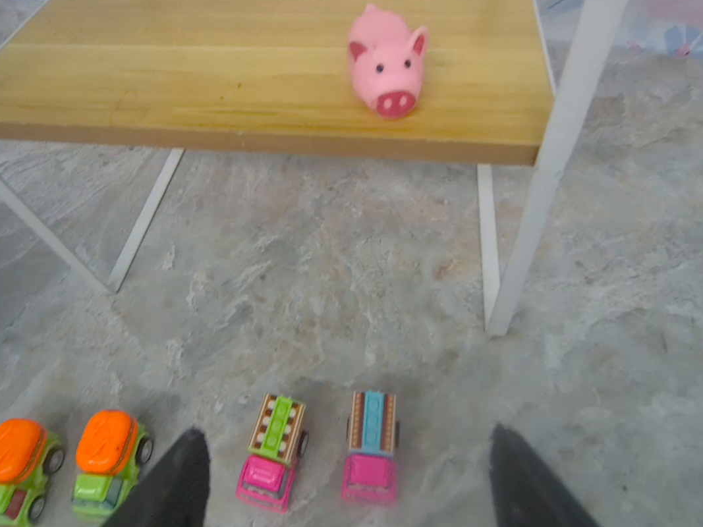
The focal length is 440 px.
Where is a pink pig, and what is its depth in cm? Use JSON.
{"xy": [389, 49], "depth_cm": 17.4}
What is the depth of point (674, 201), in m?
0.35
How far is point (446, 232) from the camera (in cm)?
35.1
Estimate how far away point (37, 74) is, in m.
0.23
